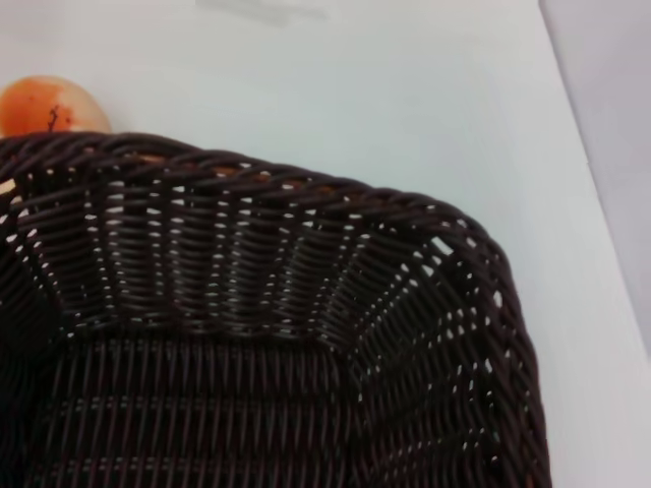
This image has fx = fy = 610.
Please report the distance between the lens and the spot at (x=12, y=422).
235mm
Estimate depth: the spot at (x=530, y=261).
352mm
Please tell me the depth of the spot at (x=149, y=131) as seen from the camera.
338mm
Quick sanity check: the spot at (x=250, y=252) more than 140mm out from the camera? (yes/no)
Yes
